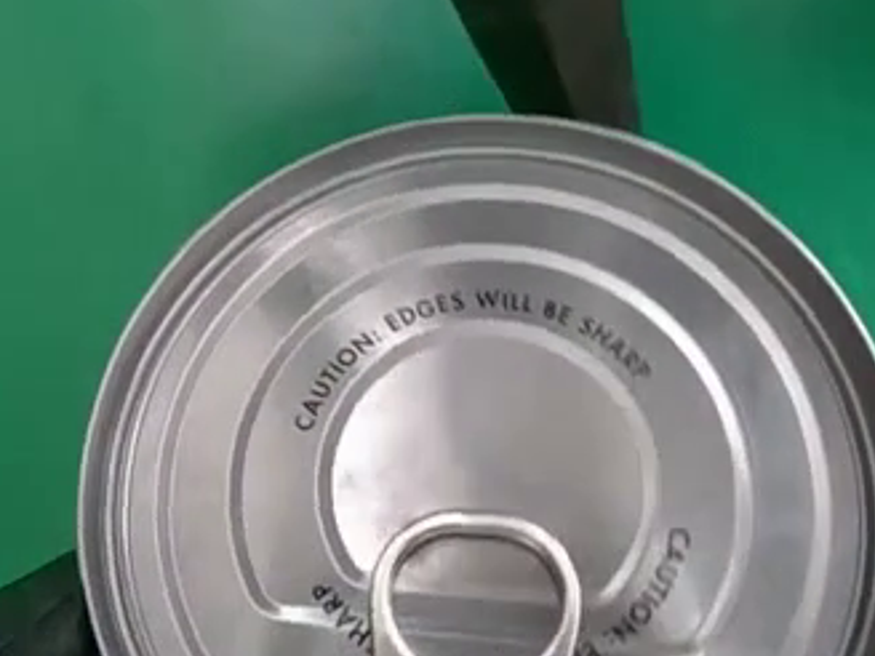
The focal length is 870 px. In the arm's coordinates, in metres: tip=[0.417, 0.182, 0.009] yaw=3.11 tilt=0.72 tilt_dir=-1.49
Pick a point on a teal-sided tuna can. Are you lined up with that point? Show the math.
Teal-sided tuna can: pixel (500, 460)
Spot straight below the gripper: (502, 581)
Offset right in the image ≈ 0.001 m
Offset up in the image ≈ 0.010 m
Image right, in the arm's axes = (cos(yaw), sin(yaw)) = (cos(3.11), sin(3.11)) = (-1.000, 0.032)
Image up, in the arm's axes = (-sin(yaw), cos(yaw)) = (-0.032, -1.000)
Move = offset right × image right + offset up × image up = 0.001 × (-1.000, 0.032) + 0.010 × (-0.032, -1.000) = (-0.001, -0.010) m
Target = tip + move = (0.417, 0.182) + (-0.001, -0.010) = (0.416, 0.172) m
Length of the move = √((-0.001)² + (-0.010)²) = 0.010 m
Lined up (within 0.02 m)? 0.010 < 0.02, so yes
